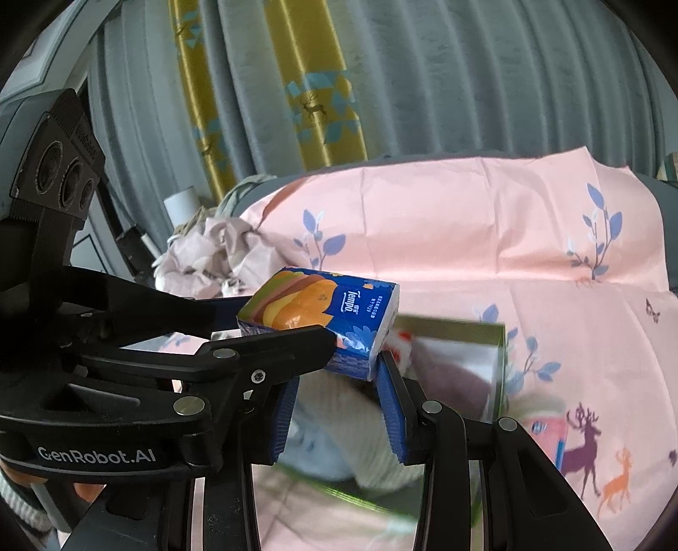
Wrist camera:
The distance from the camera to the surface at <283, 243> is 55.6 centimeters.
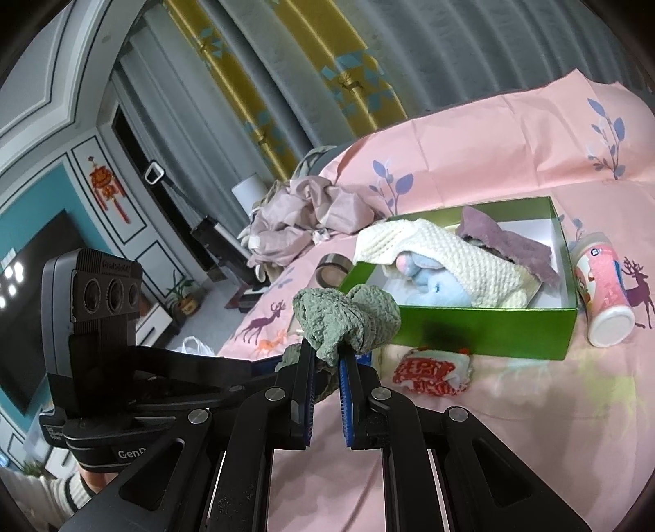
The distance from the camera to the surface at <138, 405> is 8.8 centimeters.
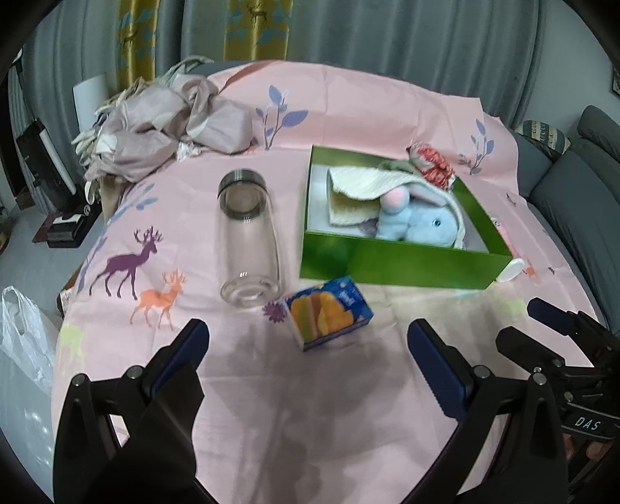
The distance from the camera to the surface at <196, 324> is 9.6 centimeters.
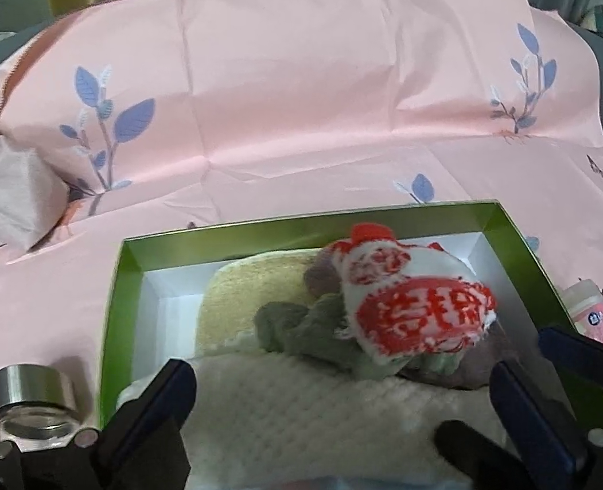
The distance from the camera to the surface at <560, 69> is 40.5 centimeters.
